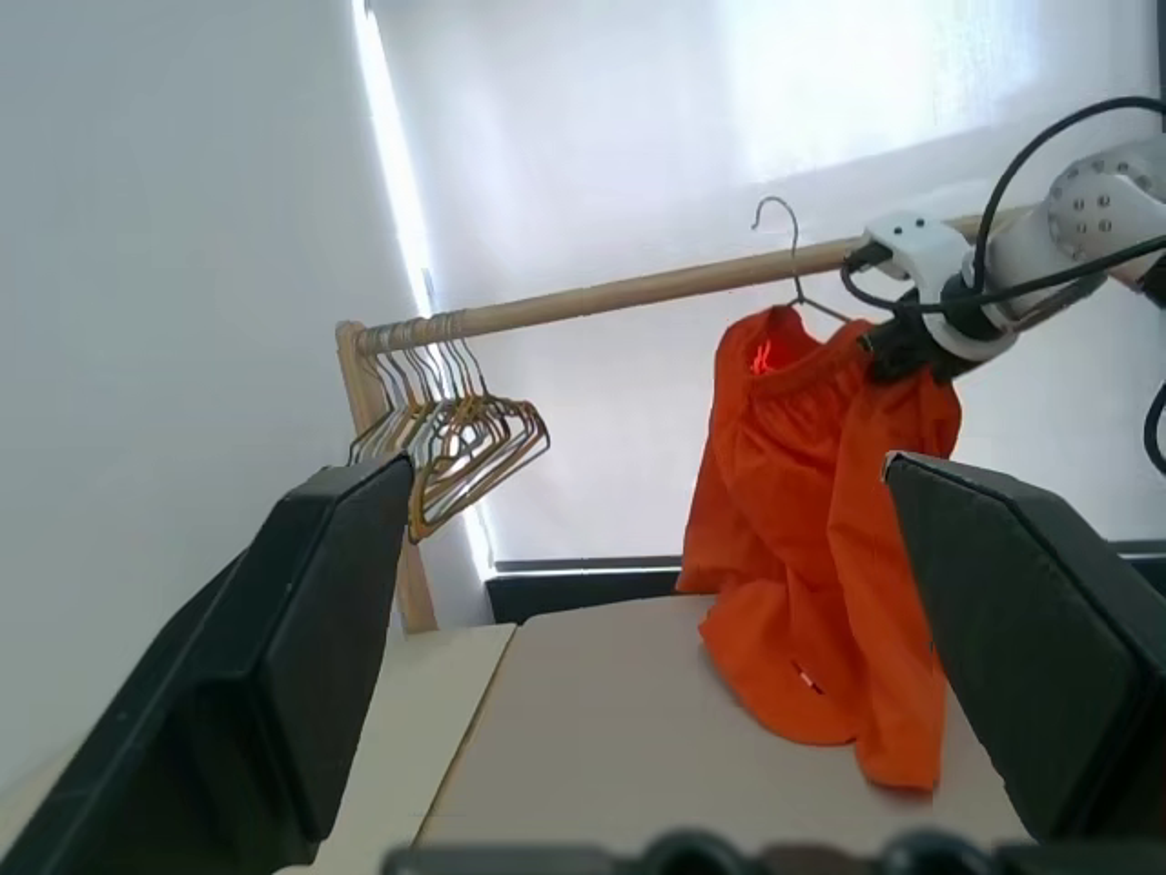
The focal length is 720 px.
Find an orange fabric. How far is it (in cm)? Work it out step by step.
Location: (815, 633)
Opposite edges: (806, 742), (827, 341)
Size in the image = sqrt((827 - 806)**2 + (742 - 341)**2) = 402 px
Real size ~ 30.2 cm
Distance from the camera = focal length * real size / size in the image = 720 * 30.2 / 402 = 54.1 cm
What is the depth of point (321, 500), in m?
0.079
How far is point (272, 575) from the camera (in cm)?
6.9
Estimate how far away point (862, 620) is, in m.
0.492
